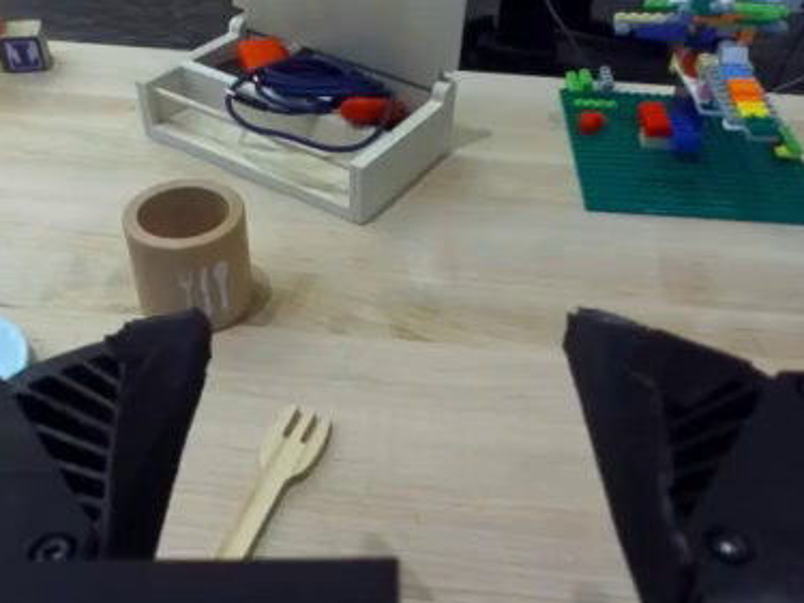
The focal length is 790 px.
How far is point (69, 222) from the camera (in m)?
0.472
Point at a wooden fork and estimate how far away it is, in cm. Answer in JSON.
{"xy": [296, 438], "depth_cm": 35.0}
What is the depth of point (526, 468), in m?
0.344
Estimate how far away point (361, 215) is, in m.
0.474
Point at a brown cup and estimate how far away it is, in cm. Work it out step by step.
Position in the image: (187, 217)
Opposite edges: (132, 263), (246, 248)
Size in the image = sqrt((246 - 132)^2 + (263 - 248)^2) = 115 px
Actual size: about 5.5 cm
Depth = focal length * actual size / size in the image = 790 * 5.5 / 115 = 37.8 cm
